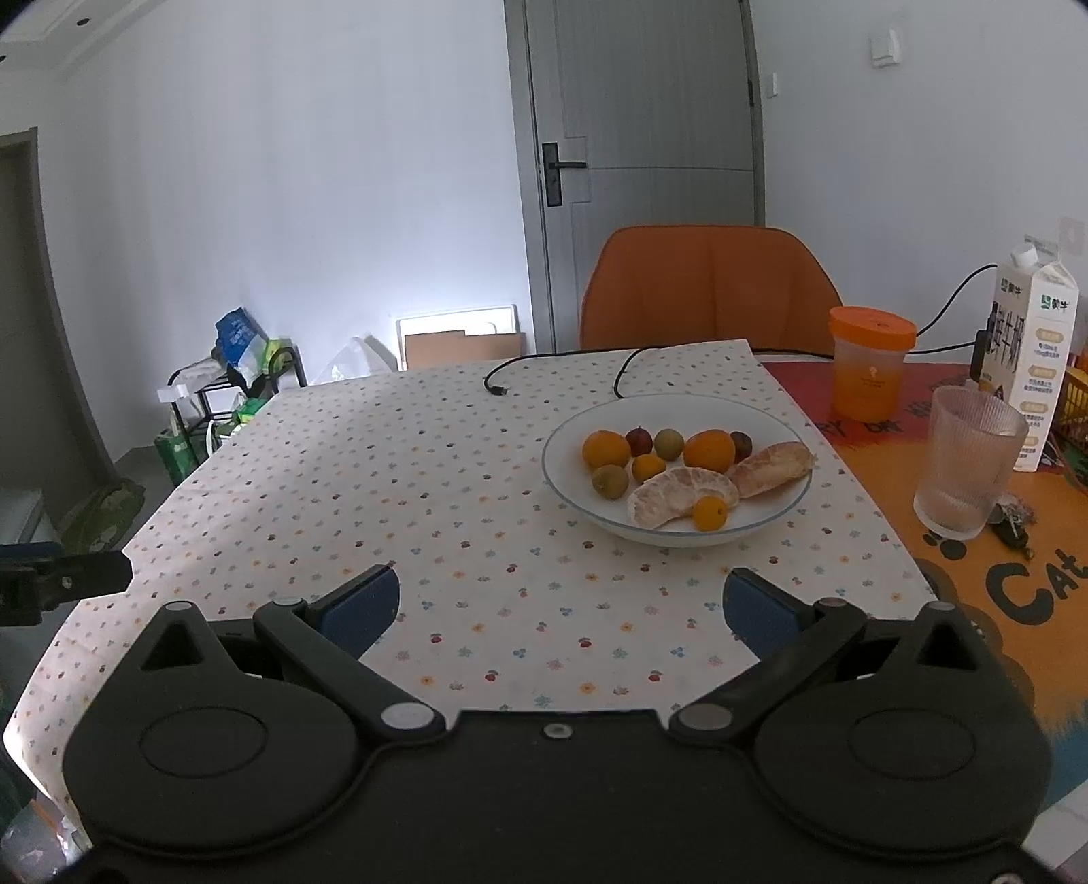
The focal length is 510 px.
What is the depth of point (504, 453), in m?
0.48
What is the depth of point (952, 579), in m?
0.28
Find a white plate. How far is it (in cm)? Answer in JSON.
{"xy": [689, 415], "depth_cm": 45.8}
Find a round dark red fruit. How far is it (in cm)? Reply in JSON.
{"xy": [640, 440], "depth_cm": 43.4}
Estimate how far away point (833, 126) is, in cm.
103.3
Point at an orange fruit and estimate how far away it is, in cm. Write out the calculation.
Location: (712, 449)
Opposite edges: (685, 444), (736, 454)
Apparent size = sqrt((736 - 685)^2 + (454 - 444)^2) = 52 px
Real size ≈ 4.2 cm
Depth = focal length * real size / apparent size = 510 * 4.2 / 52 = 41.2 cm
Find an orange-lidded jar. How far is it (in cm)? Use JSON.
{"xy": [874, 342], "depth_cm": 43.1}
